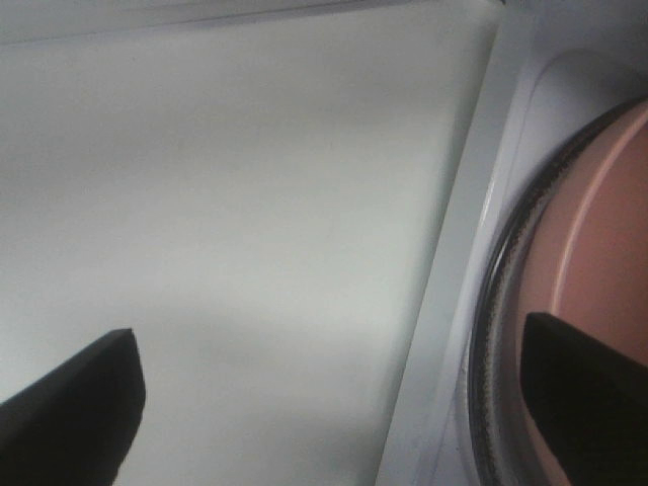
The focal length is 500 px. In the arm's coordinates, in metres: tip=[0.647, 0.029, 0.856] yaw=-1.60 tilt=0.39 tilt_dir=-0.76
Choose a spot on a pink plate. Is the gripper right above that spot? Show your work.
Pink plate: at (606, 263)
Where the gripper would land: (252, 273)
Offset right in the image ~ 0.143 m
Offset up in the image ~ 0.008 m
Image right, in the arm's axes = (cos(yaw), sin(yaw)) = (cos(-1.60), sin(-1.60)) = (-0.029, -1.000)
Image up, in the arm's axes = (-sin(yaw), cos(yaw)) = (1.000, -0.029)
Move = offset right * image right + offset up * image up = 0.143 * (-0.029, -1.000) + 0.008 * (1.000, -0.029) = (0.004, -0.143) m
Goal = tip + move = (0.647, 0.029) + (0.004, -0.143) = (0.651, -0.114) m
Distance to move = sqrt(0.004**2 + (-0.143)**2) = 0.143 m
Lined up (within 0.02 m)? 0.143 >= 0.02, so no
